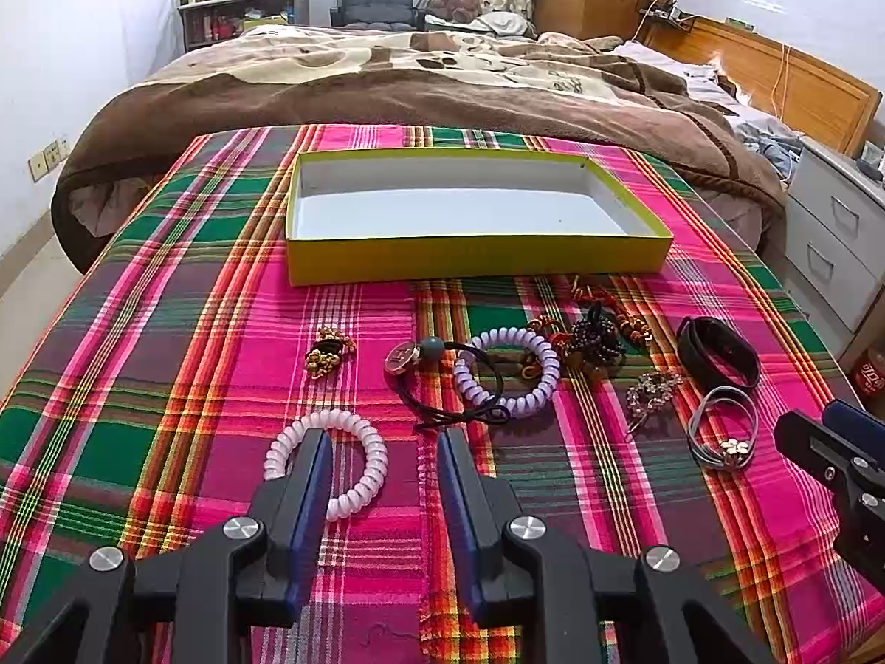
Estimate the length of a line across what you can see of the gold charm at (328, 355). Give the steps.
Real size ≈ 2.9 cm
Edge pixels: (316, 379), (341, 331)
Apparent size = √((341 − 316)² + (379 − 331)²) = 54 px
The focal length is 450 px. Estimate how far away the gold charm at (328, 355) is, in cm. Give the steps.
Distance from the camera = focal length × real size ÷ apparent size = 450 × 2.9 ÷ 54 = 24.2 cm
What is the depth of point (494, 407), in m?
0.20
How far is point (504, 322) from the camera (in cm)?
26.2
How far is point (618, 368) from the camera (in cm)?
23.7
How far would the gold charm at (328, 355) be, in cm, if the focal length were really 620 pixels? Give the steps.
Distance from the camera = focal length × real size ÷ apparent size = 620 × 2.9 ÷ 54 = 33.3 cm
